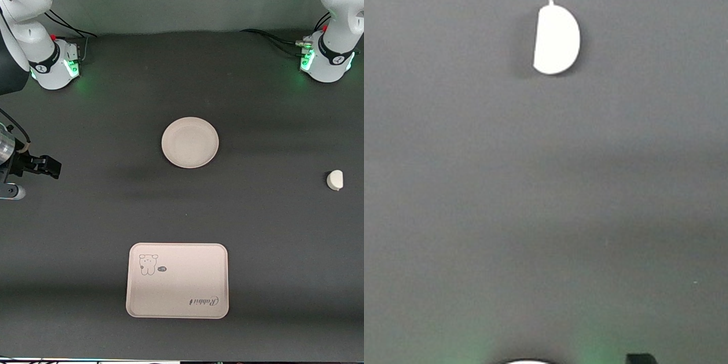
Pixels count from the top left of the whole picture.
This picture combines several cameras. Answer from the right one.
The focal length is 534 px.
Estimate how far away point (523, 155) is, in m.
0.581
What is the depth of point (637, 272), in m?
0.627
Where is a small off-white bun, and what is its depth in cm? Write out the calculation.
Pixel: (554, 39)
Edges: (554, 74), (561, 6)
Apparent span = √((561 - 554)² + (74 - 6)²) = 68 px
Physical span ≈ 6.7 cm
Distance from the camera = focal length · physical span / apparent span = 534 · 6.7 / 68 = 52.6 cm
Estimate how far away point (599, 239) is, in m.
0.613
